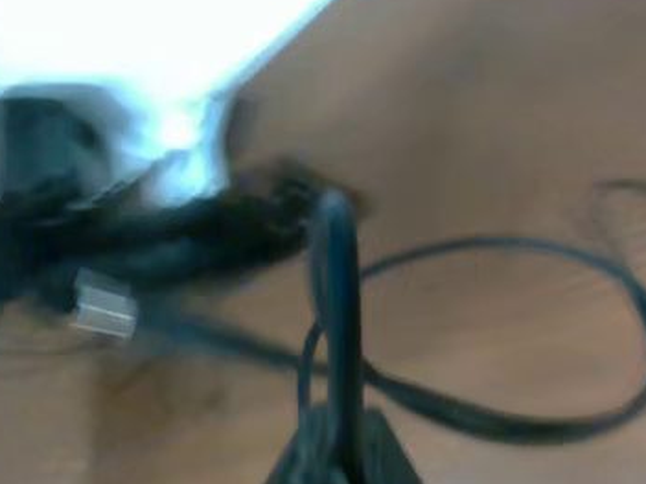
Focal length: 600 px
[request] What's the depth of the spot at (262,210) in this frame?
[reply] 358 millimetres, roughly.
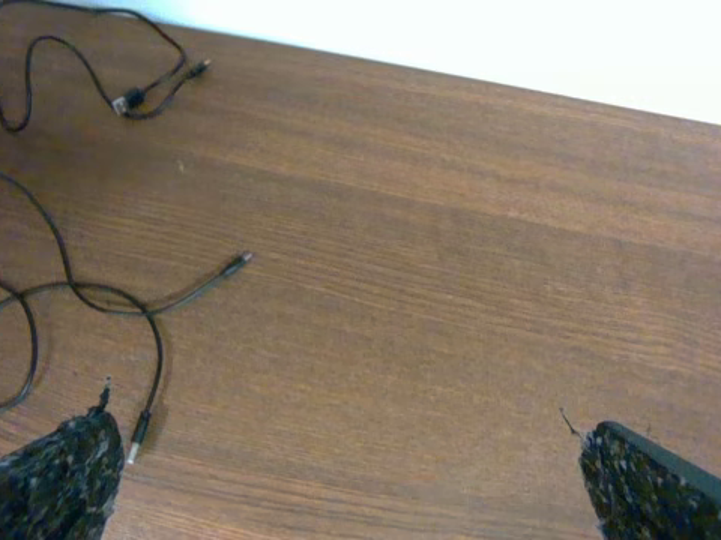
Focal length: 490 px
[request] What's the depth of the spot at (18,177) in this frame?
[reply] 434 millimetres, roughly.
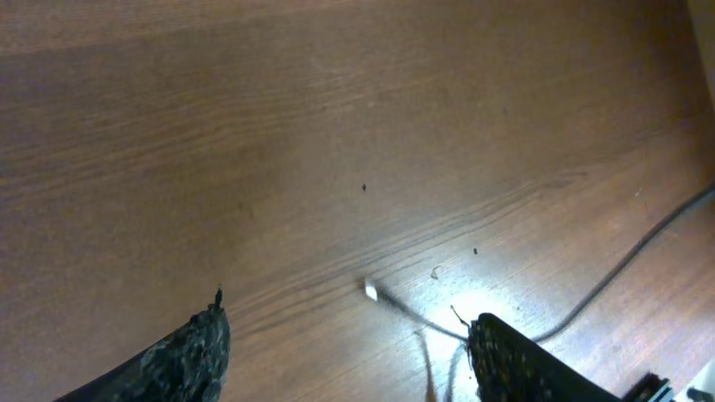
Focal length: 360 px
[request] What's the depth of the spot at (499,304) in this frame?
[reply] 424 millimetres, roughly.
